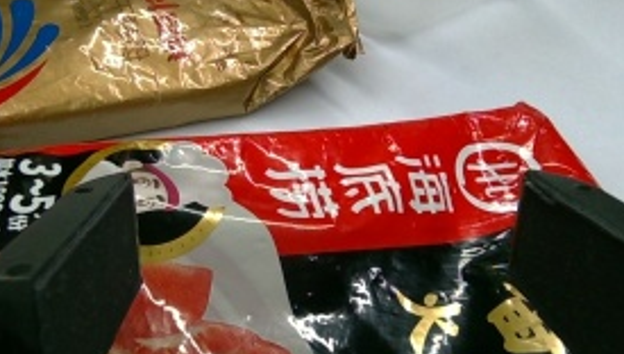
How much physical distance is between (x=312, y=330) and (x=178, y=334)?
32mm

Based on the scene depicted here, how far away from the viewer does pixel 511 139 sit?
0.166m

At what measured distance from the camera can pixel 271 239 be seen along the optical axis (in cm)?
12.6

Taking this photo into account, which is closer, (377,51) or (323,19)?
(323,19)

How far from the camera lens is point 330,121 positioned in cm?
19.8

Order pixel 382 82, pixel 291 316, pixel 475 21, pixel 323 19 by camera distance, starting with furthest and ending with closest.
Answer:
1. pixel 475 21
2. pixel 382 82
3. pixel 323 19
4. pixel 291 316

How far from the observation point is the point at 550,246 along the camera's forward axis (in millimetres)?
86

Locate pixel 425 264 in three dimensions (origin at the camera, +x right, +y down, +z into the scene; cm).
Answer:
(3.1, 2.4, 13.9)

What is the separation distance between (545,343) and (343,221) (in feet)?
0.186

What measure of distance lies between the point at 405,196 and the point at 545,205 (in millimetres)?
61

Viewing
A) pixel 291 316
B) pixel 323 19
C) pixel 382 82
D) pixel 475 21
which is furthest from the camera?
pixel 475 21

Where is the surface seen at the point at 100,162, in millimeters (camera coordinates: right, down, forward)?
(-55, -4, 126)

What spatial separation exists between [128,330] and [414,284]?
2.90 inches

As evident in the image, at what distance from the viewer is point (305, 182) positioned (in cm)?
13.8

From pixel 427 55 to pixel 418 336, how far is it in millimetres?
148

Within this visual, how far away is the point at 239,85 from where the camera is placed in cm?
17.8

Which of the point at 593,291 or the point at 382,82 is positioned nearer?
the point at 593,291

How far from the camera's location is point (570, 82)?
243 mm

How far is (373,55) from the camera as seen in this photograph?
8.96 inches

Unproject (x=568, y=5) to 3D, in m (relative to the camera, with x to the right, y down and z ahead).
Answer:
(0.146, -0.098, 0.286)

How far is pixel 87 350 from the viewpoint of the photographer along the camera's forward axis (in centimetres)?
6.9

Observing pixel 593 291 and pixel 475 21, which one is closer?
pixel 593 291
